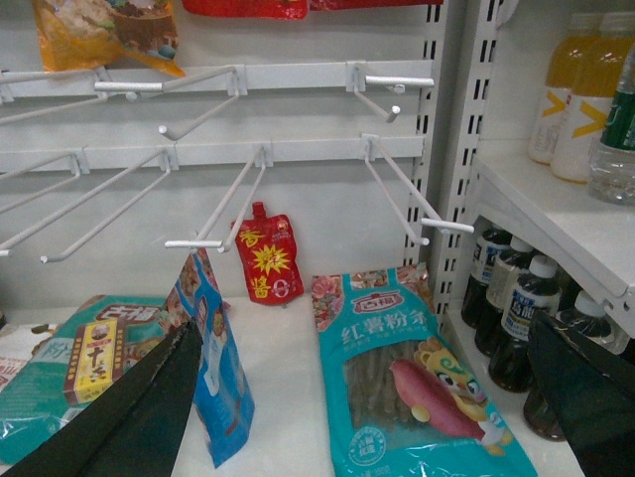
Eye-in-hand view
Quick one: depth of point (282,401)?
Depth: 0.500 metres.

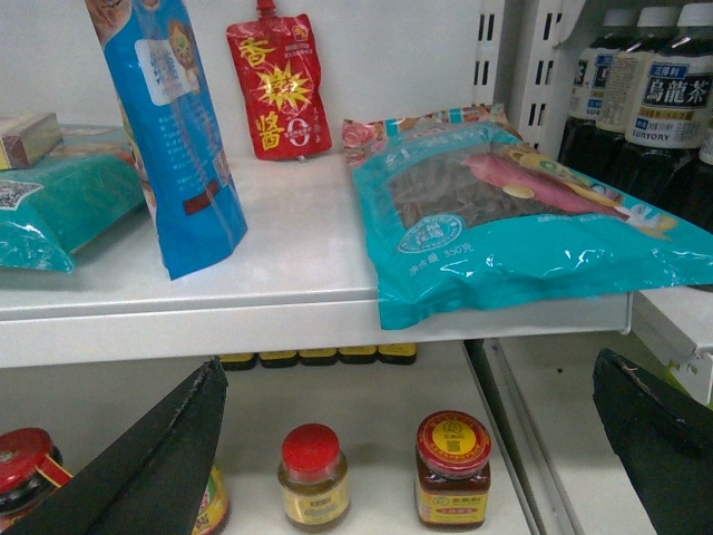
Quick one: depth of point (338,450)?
Depth: 0.410 metres.

